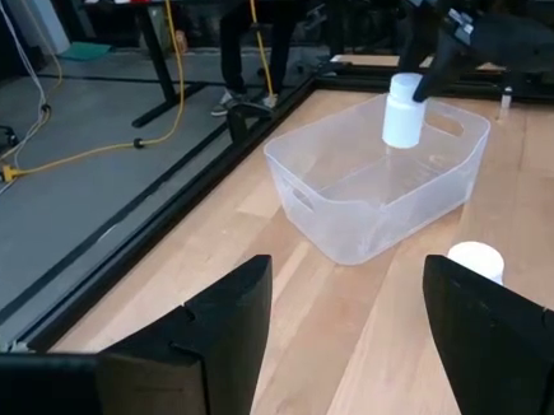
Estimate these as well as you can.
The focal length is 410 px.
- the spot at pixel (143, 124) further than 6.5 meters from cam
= No
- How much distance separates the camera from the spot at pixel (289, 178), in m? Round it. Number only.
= 0.4
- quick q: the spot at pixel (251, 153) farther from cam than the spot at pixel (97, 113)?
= No
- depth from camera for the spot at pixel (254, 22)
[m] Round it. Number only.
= 2.2
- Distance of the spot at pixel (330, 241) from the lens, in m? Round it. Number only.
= 0.4
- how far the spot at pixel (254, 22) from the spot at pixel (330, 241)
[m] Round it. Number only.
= 2.1
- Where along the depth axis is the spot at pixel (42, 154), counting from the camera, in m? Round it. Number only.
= 2.9
